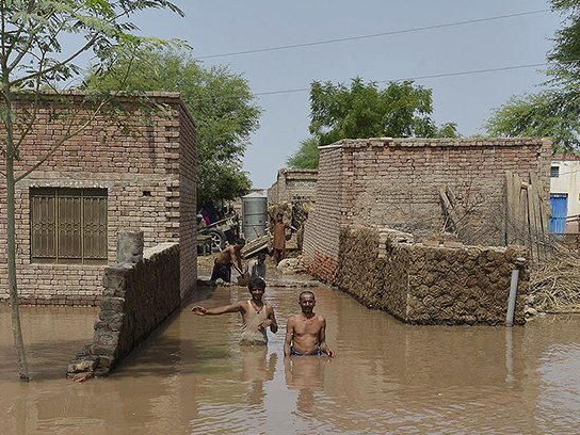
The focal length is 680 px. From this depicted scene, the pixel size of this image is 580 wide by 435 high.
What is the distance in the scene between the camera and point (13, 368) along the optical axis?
7965mm

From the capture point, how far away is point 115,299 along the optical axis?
7937mm

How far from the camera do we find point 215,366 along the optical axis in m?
8.40

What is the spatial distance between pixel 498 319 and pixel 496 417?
530 centimetres

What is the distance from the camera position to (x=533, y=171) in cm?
1538

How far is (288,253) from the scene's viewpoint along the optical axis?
22.8 m

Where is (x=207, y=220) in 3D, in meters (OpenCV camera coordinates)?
(-3.68, 0.12, 30.33)

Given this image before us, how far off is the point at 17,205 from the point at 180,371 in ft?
20.6

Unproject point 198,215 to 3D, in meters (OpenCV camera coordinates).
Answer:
(-3.78, -0.07, 28.24)

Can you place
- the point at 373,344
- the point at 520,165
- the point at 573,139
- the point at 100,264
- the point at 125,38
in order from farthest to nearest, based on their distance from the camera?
the point at 573,139
the point at 520,165
the point at 100,264
the point at 373,344
the point at 125,38

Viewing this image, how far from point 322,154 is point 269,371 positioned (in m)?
10.8

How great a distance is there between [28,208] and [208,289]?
4.96 metres

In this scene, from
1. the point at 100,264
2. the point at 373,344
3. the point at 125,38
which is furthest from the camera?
the point at 100,264

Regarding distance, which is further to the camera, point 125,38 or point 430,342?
point 430,342

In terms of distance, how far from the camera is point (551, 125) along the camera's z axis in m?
19.3

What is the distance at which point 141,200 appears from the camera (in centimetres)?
1271

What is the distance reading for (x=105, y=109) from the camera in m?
8.58

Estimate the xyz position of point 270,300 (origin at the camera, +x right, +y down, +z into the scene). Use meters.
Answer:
(-0.42, 1.75, 14.42)

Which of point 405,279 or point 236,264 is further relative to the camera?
point 236,264

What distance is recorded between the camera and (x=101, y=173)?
12651 millimetres

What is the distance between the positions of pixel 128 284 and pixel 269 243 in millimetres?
14240

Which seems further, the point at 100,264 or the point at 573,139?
the point at 573,139

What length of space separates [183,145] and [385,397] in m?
7.97
